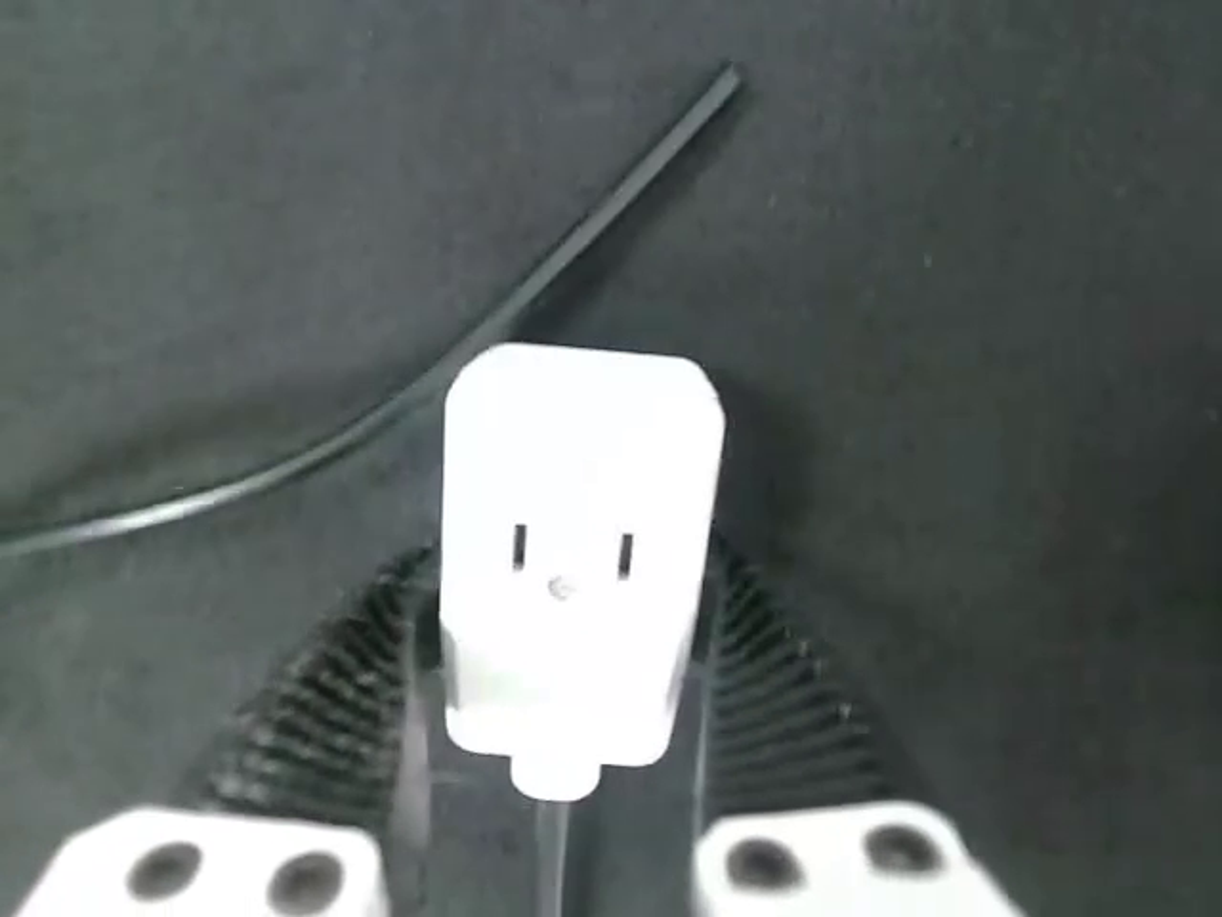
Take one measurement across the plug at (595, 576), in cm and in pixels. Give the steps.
Real span: about 3.2 cm
Edge pixels: (441, 563), (700, 586)
Apparent span = sqrt((700 - 441)^2 + (586 - 563)^2) = 260 px
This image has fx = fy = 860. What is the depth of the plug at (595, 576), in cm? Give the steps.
Distance = focal length * real span / apparent span = 860 * 3.2 / 260 = 10.6 cm
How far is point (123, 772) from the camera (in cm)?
13.8
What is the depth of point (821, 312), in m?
0.115
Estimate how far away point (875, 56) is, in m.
0.105
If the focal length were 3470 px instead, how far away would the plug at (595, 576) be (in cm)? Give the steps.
Distance = focal length * real span / apparent span = 3470 * 3.2 / 260 = 42.7 cm
